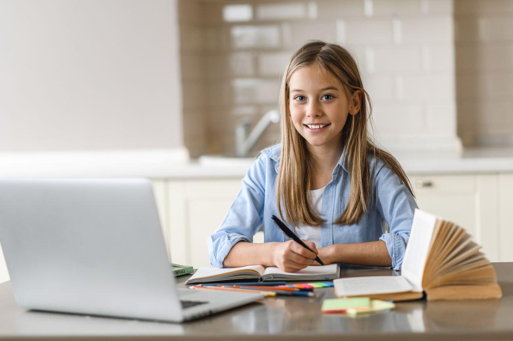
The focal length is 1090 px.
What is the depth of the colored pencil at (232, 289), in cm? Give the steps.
Edge pixels: (193, 285), (276, 294)
Physical size across the line of sight: about 13.9 cm
Size in the image = sqrt((276 - 193)^2 + (294 - 285)^2) = 83 px
Distance from the camera = focal length * physical size / size in the image = 1090 * 13.9 / 83 = 182.5 cm
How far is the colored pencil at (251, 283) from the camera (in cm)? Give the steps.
Edge pixels: (199, 284), (285, 284)
Physical size across the line of sight: about 14.4 cm
Size in the image = 285 - 199 = 86 px
Distance from the camera = focal length * physical size / size in the image = 1090 * 14.4 / 86 = 182.5 cm
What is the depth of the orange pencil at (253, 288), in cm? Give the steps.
Edge pixels: (216, 285), (300, 289)
Physical size across the line of sight: about 13.8 cm
Size in the image = sqrt((300 - 216)^2 + (289 - 285)^2) = 84 px
Distance from the camera = focal length * physical size / size in the image = 1090 * 13.8 / 84 = 179.1 cm
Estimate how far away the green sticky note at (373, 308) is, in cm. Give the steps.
Edge pixels: (346, 313), (394, 303)
Physical size across the line of sight: about 7.6 cm
Size in the image = sqrt((394 - 346)^2 + (313 - 303)^2) = 49 px
Distance from the camera = focal length * physical size / size in the image = 1090 * 7.6 / 49 = 169.1 cm
